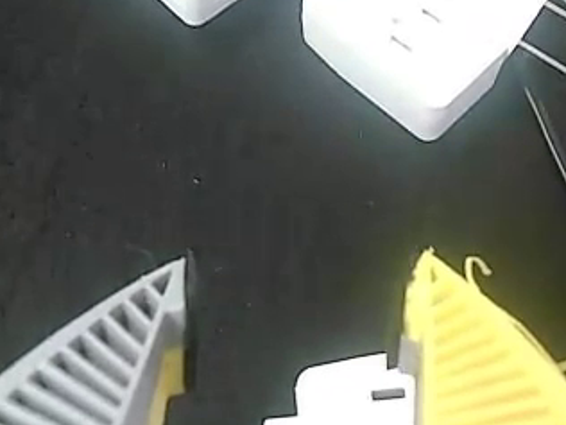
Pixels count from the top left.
Do you think point (507, 407) or point (382, 60) is closer to the camera?
Answer:
Point (507, 407).
Let me know the depth of point (366, 262).
Answer:
Roughly 19.5 cm.
Can you measure point (171, 334) to point (400, 391)?
Answer:
Roughly 6.8 cm.
What is the depth value of point (432, 47)?
Answer:
Roughly 19.9 cm.
Between point (366, 262) and point (382, 60), what's the distance?
Answer:
Roughly 5.0 cm.
Checking: how far is point (171, 334) from my camera right now?
Answer:
Roughly 10.8 cm.
nearer the camera? point (400, 391) or point (72, 33)
Answer:
Point (400, 391).
